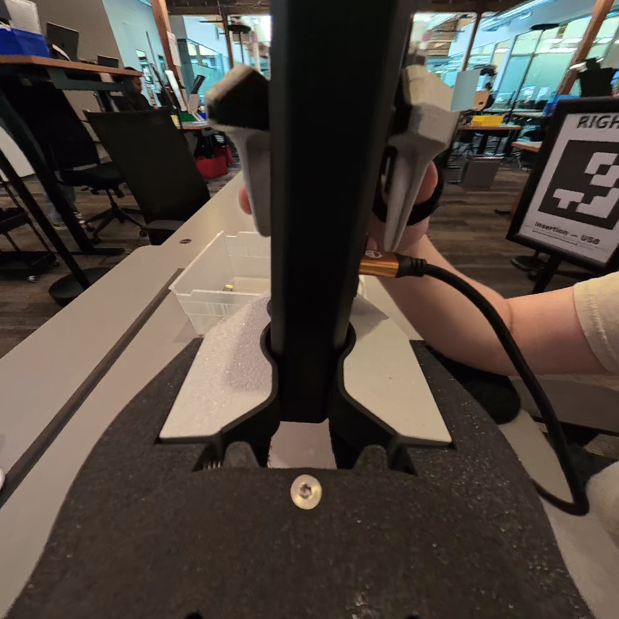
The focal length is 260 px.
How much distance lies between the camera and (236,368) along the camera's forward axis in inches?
3.17

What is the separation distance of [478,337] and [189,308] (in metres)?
0.392

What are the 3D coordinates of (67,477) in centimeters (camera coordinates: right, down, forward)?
(-25.5, 17.7, 27.3)

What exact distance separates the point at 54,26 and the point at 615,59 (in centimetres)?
793.9

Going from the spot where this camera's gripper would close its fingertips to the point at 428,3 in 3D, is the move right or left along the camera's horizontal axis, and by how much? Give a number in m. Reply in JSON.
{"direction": "right", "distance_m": 2.168}

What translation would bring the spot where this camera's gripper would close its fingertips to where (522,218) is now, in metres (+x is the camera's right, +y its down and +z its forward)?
(0.560, -0.231, 0.539)

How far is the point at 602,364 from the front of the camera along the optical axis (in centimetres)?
26.7

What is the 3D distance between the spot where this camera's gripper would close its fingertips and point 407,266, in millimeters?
59

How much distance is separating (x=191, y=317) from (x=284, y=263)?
38.7 cm

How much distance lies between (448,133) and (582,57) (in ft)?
24.944

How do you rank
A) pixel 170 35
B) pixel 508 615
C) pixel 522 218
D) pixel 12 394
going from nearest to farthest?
pixel 508 615 < pixel 12 394 < pixel 522 218 < pixel 170 35

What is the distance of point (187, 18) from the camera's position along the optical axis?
4.866 metres

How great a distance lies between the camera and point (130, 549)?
42 millimetres

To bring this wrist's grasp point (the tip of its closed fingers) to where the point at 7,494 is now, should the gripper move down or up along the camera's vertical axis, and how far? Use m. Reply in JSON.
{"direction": "down", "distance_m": 0.195}

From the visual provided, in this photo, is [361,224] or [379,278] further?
[379,278]

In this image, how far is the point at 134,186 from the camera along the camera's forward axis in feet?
3.648

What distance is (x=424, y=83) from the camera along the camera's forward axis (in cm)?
6.6

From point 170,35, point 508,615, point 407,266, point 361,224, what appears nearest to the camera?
point 508,615

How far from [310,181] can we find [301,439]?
0.308m

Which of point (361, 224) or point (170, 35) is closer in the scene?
point (361, 224)

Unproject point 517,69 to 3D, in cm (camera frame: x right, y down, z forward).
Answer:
(387.8, -447.3, 484.0)

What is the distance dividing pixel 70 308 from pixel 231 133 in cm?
59.0

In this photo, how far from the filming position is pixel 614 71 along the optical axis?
1796 millimetres

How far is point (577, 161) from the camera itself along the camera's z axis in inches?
21.64

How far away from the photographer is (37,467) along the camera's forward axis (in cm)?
28.2

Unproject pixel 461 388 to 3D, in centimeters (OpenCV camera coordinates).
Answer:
(4.4, 2.3, 7.5)
